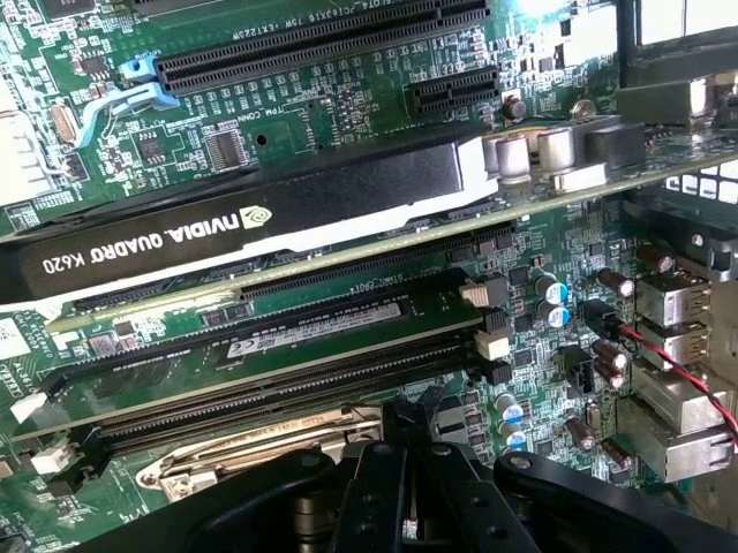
**Between the point at column 581, row 298 and the point at column 360, row 472, which is further from where the shot was taken?**
The more distant is the point at column 581, row 298.

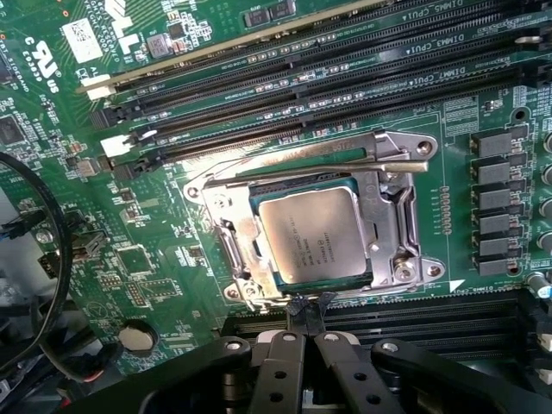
**Between the point at column 310, row 125 and the point at column 136, row 304, which is further from where the shot was taken?**
The more distant is the point at column 136, row 304.

